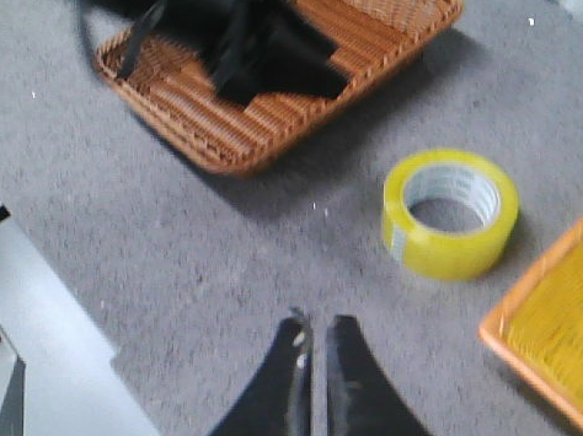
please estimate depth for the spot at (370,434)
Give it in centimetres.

roughly 7.6 cm

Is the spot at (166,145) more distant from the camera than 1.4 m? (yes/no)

no

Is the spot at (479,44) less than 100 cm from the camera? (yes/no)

yes

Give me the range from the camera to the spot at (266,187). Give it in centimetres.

roughly 58.4 cm

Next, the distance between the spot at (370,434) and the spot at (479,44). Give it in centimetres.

roughly 68.0 cm

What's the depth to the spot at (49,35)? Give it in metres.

roughly 0.760 m

